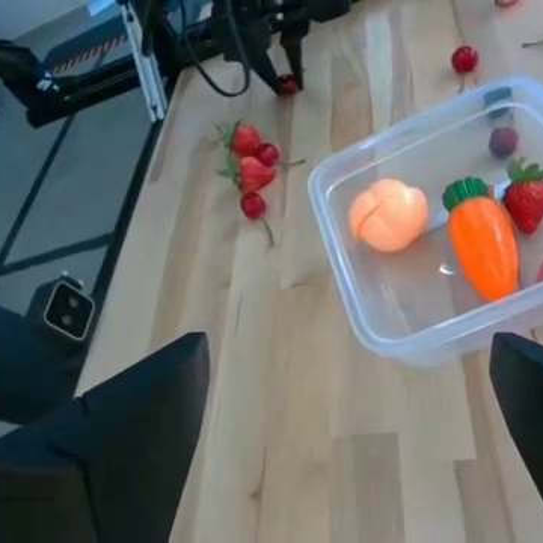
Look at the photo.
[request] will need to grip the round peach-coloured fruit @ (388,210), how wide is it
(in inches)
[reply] 2.0 inches.
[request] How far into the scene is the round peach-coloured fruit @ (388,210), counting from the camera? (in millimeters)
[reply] 336 millimeters.
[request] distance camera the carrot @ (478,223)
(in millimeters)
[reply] 308 millimeters.
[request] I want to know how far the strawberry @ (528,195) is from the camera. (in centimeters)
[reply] 31.7 centimeters.
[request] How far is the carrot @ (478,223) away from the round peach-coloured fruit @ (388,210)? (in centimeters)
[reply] 6.1 centimeters.
